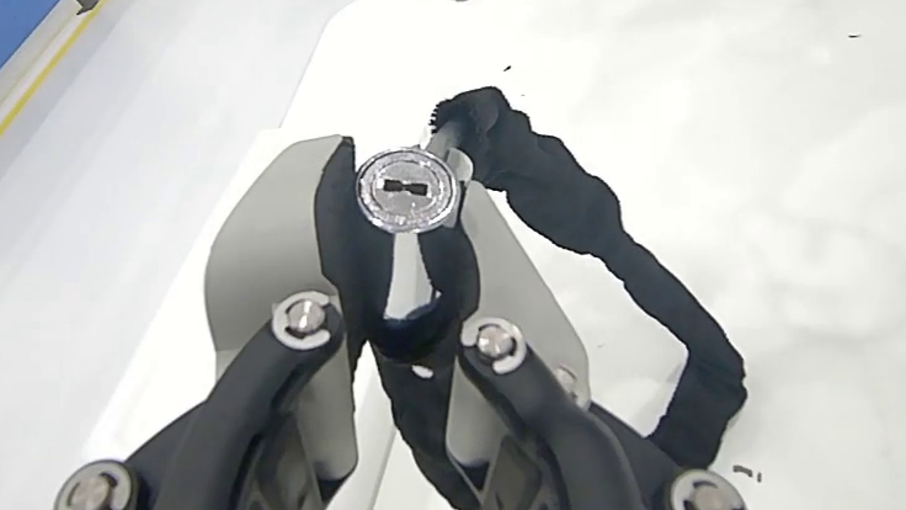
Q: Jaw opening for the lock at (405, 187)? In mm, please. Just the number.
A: 18
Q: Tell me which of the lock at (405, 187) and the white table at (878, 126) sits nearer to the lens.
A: lock
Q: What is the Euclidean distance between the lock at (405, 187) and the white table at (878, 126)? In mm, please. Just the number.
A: 377
